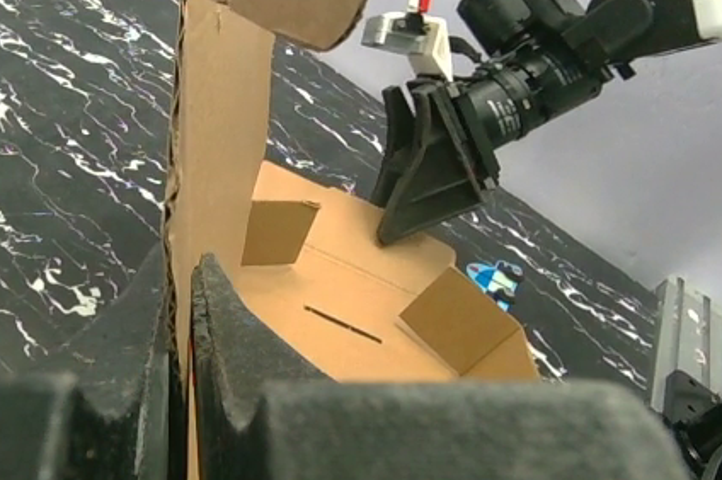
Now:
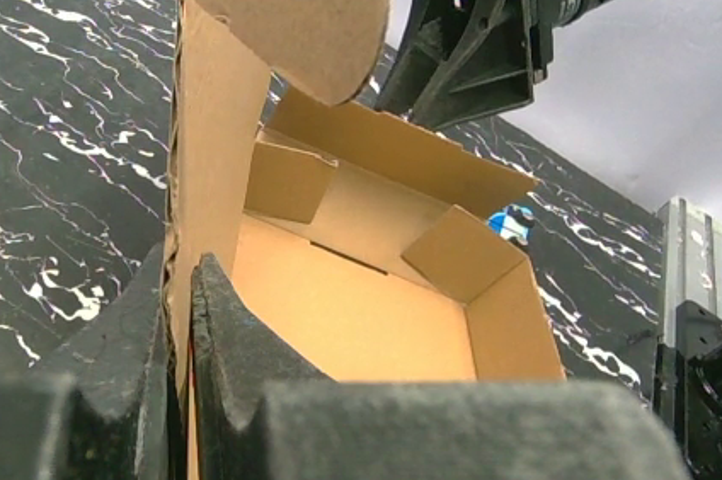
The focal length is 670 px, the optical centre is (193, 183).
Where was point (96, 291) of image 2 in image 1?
[93, 292]
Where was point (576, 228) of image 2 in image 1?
[568, 293]
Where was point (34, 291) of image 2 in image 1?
[37, 285]
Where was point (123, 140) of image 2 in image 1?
[133, 167]
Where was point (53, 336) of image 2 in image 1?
[50, 326]
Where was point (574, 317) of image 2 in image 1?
[560, 372]
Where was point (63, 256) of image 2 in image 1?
[67, 258]
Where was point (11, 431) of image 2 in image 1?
on the gripper
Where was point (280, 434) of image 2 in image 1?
on the gripper
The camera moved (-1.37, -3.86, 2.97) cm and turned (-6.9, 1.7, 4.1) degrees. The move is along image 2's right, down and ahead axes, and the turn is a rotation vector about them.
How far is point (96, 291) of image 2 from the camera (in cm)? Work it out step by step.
In image 1: (93, 292)
Lens distortion: small
Without the rotation = (93, 292) rotated by (6.9, -1.7, -4.1) degrees = (79, 218)
Parallax in y = 218 - 291 = -73 px
Pixels from centre = 218 - 183 = 35 px
Depth = (focal length * move down - pixels from centre * move ahead) / parallax = (670 * (-3.86) - 35 * 2.97) / (-73) = (-2586.2 - 103.95) / (-73) = -2690.15 / (-73) = 36.9 cm
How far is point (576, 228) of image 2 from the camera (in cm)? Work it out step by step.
In image 1: (568, 293)
Lens distortion: small
Without the rotation = (568, 293) rotated by (6.9, -1.7, -4.1) degrees = (543, 185)
Parallax in y = 185 - 228 = -43 px
Pixels from centre = 185 - 183 = 2 px
Depth = (focal length * move down - pixels from centre * move ahead) / parallax = (670 * (-3.86) - 2 * 2.97) / (-43) = (-2586.2 - 5.94) / (-43) = -2592.14 / (-43) = 60.3 cm
